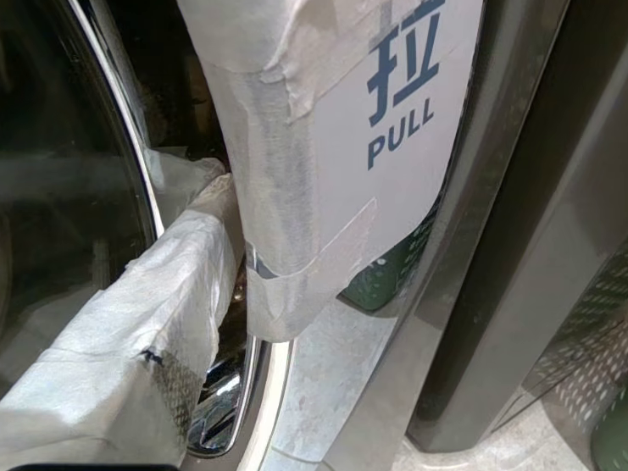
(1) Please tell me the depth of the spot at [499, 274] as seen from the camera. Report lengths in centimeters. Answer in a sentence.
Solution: From the lens, the spot at [499, 274] is about 29.2 centimeters away.
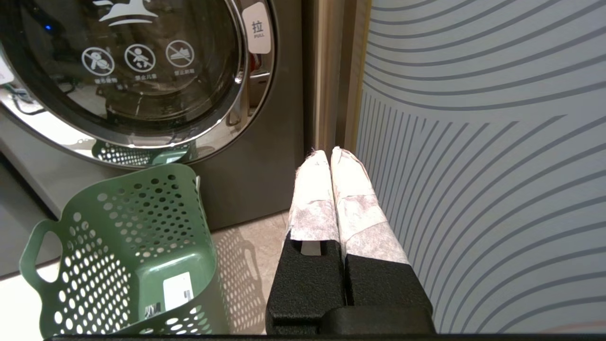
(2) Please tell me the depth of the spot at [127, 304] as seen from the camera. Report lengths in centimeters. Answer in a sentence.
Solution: From the lens, the spot at [127, 304] is about 75.8 centimeters away.
